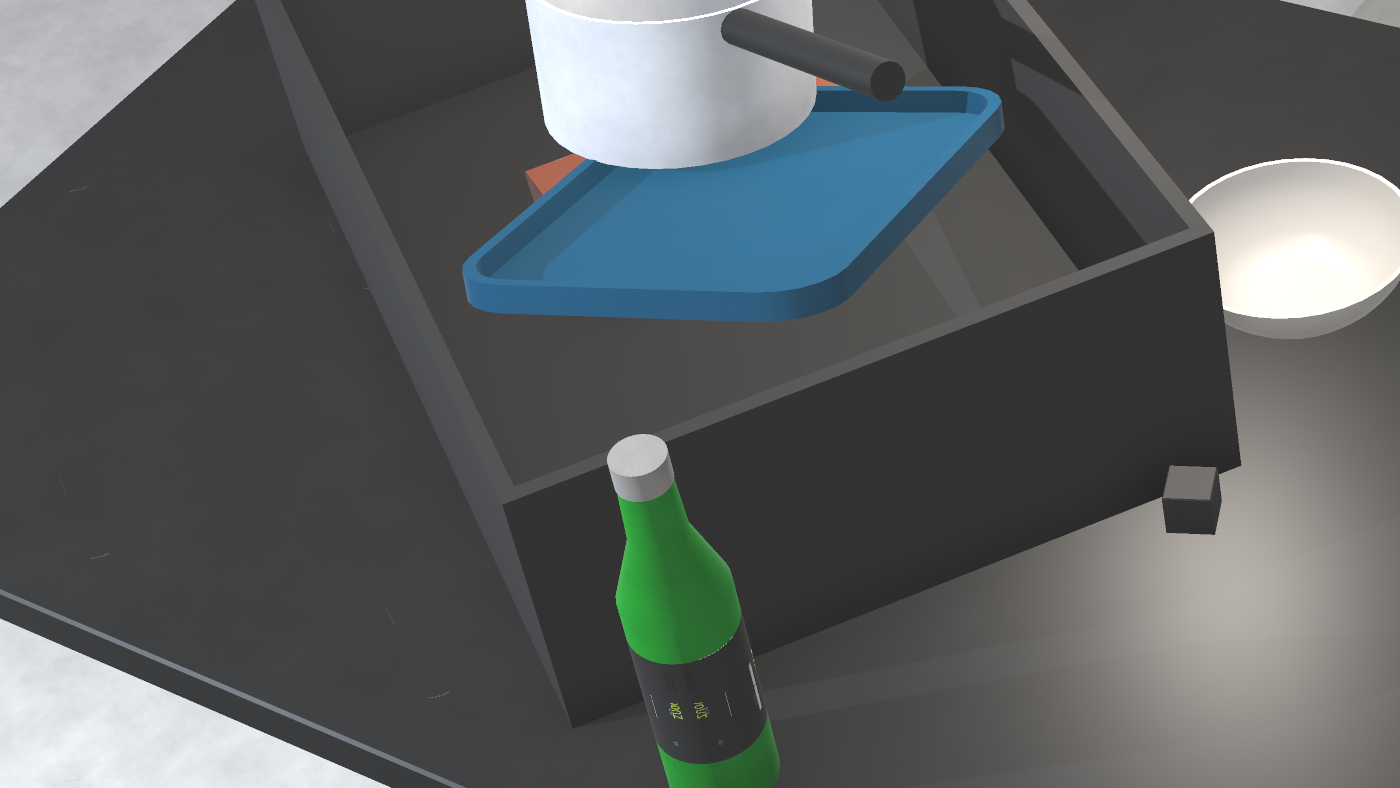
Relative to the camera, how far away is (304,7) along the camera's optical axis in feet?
7.325

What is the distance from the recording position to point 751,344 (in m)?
2.064

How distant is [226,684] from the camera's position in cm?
193.6

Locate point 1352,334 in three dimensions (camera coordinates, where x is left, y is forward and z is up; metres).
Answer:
(-0.375, 1.975, 0.034)

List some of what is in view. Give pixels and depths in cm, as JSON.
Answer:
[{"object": "tray", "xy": [741, 217], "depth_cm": 193.3}, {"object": "cube", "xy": [1192, 500], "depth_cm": 186.2}]

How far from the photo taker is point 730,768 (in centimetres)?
177.2

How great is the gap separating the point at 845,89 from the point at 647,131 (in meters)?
0.146

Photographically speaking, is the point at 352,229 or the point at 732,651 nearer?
the point at 732,651

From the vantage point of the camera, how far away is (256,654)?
195.0 centimetres

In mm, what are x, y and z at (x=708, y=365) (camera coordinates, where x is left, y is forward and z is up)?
(-5, 2057, 17)

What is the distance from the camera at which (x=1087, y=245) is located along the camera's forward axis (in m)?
2.018

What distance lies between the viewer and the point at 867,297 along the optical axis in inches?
81.74

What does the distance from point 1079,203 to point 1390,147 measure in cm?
22.3

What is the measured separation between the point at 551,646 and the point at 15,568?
400 mm

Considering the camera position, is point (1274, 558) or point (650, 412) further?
point (650, 412)

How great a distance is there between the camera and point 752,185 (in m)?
1.978

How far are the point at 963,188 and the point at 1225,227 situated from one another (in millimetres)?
183

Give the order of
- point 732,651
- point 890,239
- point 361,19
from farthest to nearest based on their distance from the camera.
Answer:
point 361,19
point 890,239
point 732,651
